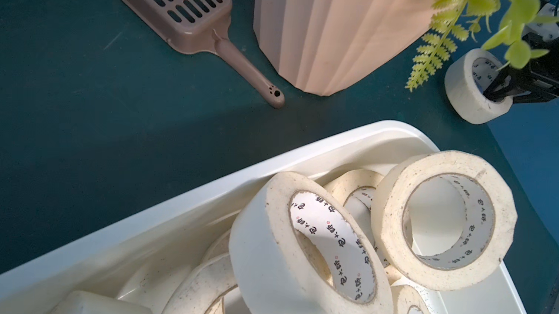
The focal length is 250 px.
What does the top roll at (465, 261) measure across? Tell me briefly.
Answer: Side to side, the width of the top roll at (465, 261) is about 12.1 cm.
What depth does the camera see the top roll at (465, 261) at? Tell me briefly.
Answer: The distance from the camera to the top roll at (465, 261) is 22.0 cm.
